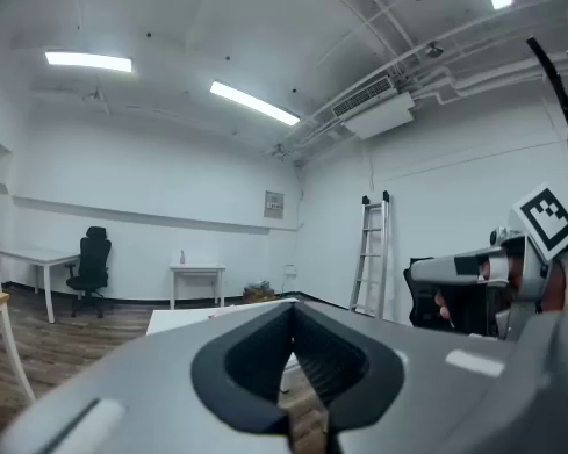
Prompt: In terms of depth, which comes first from the camera: the point at x=181, y=204 or the point at x=330, y=146? Answer in JSON.
Response: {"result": "point at x=181, y=204"}

Prompt: From the camera, how far is the point at x=372, y=274? Measure in cm. Answer in JSON.
Response: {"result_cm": 212}

Prompt: Of the two, the point at x=129, y=170 and the point at x=425, y=177, which is closest to the camera? Answer in JSON.
Response: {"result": "point at x=425, y=177"}

Prompt: distance from camera to the point at x=137, y=165? Measure in cm. Answer in JSON.
Response: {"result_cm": 200}

Prompt: How far is the point at x=216, y=128 from where the picture was taken? Measure in cm. Answer in JSON.
Response: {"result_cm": 235}

